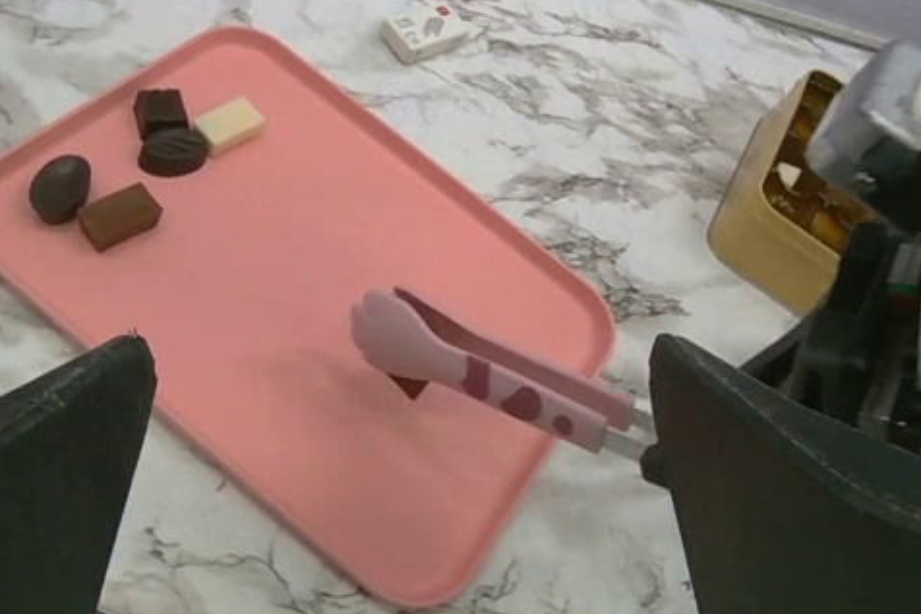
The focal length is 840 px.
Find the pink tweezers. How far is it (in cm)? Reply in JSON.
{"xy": [422, 349], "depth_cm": 35.8}
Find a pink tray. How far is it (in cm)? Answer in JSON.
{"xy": [320, 217], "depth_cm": 47.2}
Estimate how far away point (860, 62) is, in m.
0.775
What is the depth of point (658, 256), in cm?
55.0
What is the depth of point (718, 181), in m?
0.612
